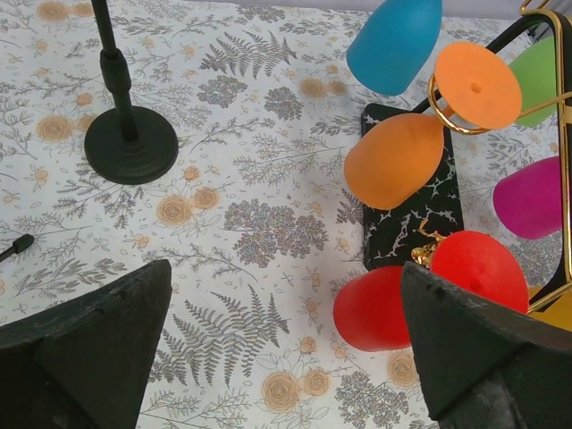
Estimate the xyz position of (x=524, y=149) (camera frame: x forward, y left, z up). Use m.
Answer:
(0.637, -0.399, 0.108)

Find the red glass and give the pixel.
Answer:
(373, 308)

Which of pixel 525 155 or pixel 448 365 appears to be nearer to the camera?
pixel 448 365

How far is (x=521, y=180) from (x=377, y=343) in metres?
0.255

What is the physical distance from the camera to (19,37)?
51.7 centimetres

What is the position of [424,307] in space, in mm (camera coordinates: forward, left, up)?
(119, -43, -29)

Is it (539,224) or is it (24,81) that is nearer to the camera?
(539,224)

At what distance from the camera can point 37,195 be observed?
434 millimetres

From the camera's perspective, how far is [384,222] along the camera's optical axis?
1.629 ft

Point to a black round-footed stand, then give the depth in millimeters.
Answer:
[130, 147], 466 millimeters

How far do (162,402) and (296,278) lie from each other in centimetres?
19.3

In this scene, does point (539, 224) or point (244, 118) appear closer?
point (539, 224)

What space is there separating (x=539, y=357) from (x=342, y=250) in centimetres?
42.4

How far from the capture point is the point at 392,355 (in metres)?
0.445

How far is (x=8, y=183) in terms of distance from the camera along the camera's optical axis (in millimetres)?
432

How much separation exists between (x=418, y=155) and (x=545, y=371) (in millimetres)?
306

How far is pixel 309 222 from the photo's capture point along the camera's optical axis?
49.4 centimetres

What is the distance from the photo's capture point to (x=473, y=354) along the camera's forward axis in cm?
8.8

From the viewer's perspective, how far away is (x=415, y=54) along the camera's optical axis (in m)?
0.400
